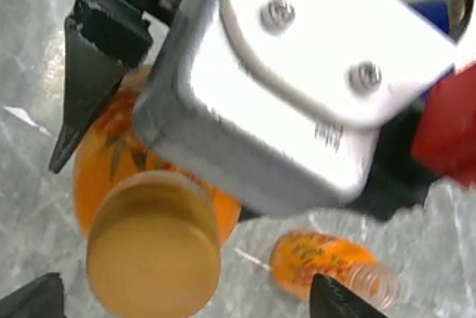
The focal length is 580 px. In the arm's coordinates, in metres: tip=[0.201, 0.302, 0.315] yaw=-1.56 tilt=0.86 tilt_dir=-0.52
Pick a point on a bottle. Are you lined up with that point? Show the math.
Bottle: at (157, 227)
Going straight down, the gripper lands at: (152, 271)
Error right in the image ≈ 0.000 m
Error up in the image ≈ 0.014 m
Image right, in the arm's axes = (cos(yaw), sin(yaw)) = (cos(-1.56), sin(-1.56)) = (0.011, -1.000)
Image up, in the arm's axes = (-sin(yaw), cos(yaw)) = (1.000, 0.011)
Move = error right × image right + error up × image up = 0.000 × (0.011, -1.000) + 0.014 × (1.000, 0.011) = (0.014, 0.000) m
Goal = tip + move = (0.201, 0.302) + (0.014, 0.000) = (0.215, 0.302) m
Length of the move = √(0.014² + 0.000²) = 0.014 m
Lined up (within 0.02 m)? 0.014 < 0.02, so yes
